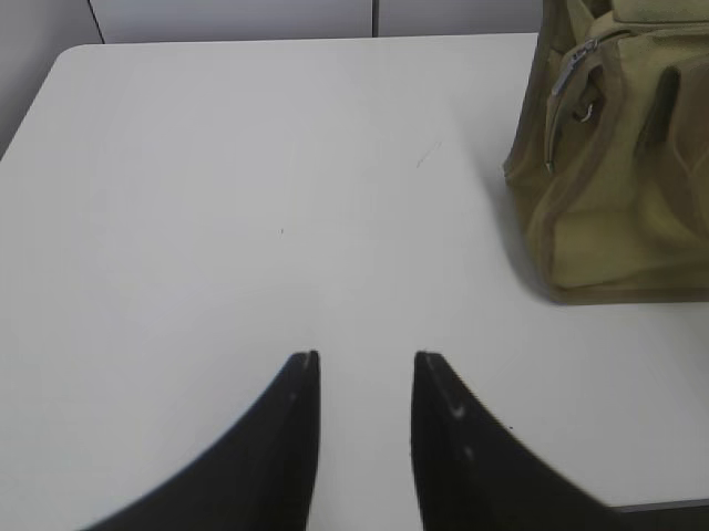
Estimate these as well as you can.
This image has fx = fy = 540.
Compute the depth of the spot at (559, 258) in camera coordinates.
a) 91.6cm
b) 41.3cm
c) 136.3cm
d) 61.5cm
b
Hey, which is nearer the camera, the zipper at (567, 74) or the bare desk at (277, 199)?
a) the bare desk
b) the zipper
b
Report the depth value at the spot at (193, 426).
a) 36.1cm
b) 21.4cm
a
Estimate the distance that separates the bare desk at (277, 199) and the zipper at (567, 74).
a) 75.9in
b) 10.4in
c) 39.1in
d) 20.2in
b
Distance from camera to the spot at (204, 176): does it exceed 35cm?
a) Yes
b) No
a
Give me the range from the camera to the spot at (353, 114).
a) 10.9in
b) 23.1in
b
